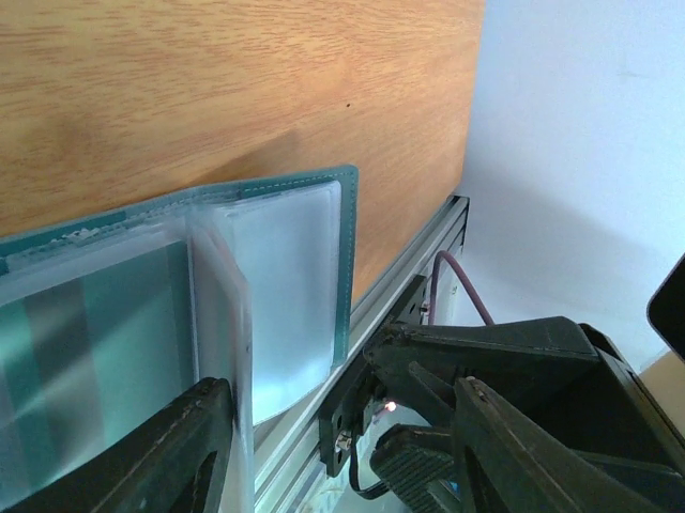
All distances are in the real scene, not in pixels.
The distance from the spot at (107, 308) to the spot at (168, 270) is 19 millimeters.
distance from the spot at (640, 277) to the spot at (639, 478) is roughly 506 millimeters
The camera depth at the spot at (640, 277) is 515 millimeters.
